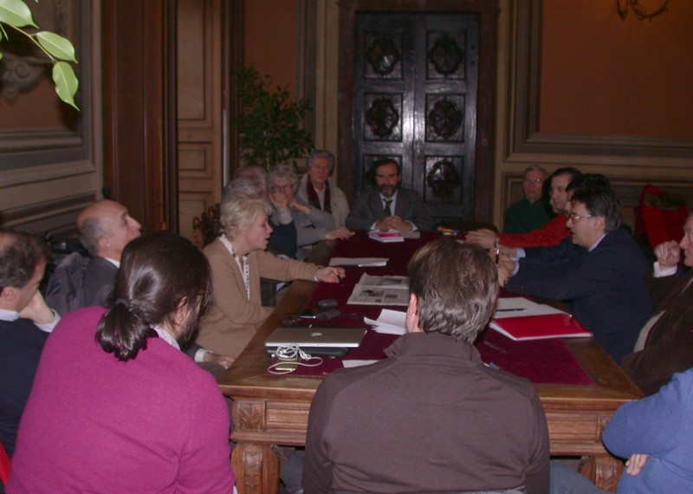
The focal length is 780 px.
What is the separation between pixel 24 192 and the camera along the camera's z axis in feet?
11.5

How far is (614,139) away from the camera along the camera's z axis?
7387 mm

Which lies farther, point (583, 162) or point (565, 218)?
point (583, 162)

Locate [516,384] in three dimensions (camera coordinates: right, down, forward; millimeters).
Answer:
(333, 269, 1526)

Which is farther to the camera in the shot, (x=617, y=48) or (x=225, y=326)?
(x=617, y=48)

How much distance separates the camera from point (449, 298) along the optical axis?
1.61m

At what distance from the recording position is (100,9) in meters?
4.28

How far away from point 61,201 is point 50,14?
2.90ft

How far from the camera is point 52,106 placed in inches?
150

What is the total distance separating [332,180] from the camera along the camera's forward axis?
7562mm

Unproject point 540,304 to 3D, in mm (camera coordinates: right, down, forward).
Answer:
(746, 221, 2992)

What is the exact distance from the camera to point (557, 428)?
2.03 meters

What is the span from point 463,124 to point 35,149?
4.77m

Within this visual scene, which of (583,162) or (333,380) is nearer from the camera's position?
(333,380)

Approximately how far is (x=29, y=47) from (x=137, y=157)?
1389mm

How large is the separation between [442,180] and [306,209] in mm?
2792

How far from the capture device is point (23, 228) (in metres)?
3.51

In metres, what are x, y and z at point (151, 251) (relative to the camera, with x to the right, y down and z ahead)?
(-0.41, 0.01, 1.66)

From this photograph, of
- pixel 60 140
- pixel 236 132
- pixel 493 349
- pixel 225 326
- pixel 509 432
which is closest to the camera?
pixel 509 432

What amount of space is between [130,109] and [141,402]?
3551mm

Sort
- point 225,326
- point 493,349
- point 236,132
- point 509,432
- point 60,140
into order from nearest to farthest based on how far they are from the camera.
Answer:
point 509,432 → point 493,349 → point 225,326 → point 60,140 → point 236,132

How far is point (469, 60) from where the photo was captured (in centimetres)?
746

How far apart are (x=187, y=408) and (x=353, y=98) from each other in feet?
21.0
